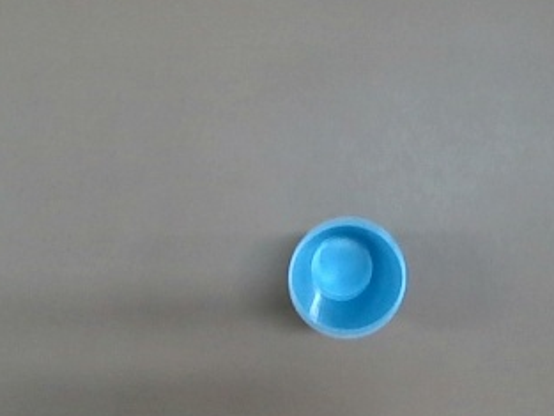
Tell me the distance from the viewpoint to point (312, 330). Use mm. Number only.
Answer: 580
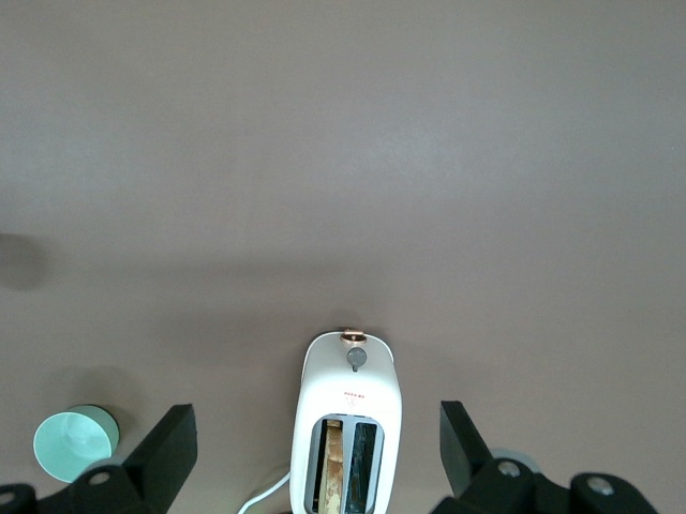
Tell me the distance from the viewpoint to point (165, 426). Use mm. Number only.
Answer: 131
